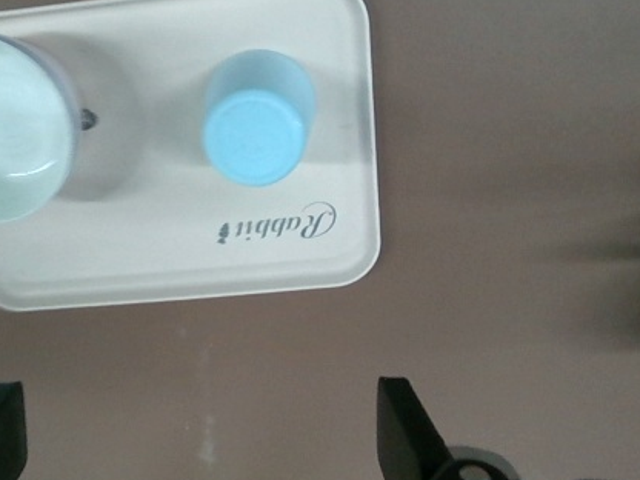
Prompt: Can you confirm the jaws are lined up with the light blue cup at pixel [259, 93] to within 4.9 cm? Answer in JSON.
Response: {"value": false}

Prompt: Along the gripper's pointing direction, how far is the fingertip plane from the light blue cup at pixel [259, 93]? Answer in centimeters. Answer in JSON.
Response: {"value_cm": 16.1}

